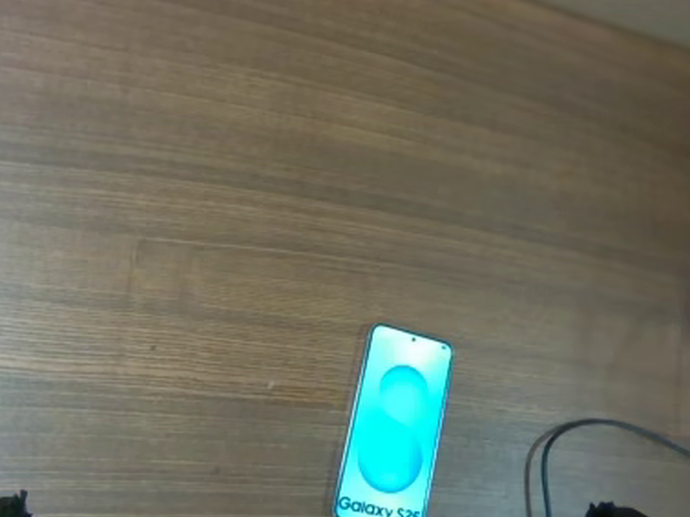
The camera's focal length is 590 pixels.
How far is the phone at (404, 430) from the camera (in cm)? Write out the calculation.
Actual size ≈ 7.0 cm
Opposite edges: (351, 421), (439, 437)
Size in pixels = √((439 − 351)² + (437 − 421)²) = 89 px
Distance = focal length × actual size / size in pixels = 590 × 7.0 / 89 = 46.4 cm
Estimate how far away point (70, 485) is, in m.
0.377
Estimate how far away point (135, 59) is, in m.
0.430
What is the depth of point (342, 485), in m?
0.424
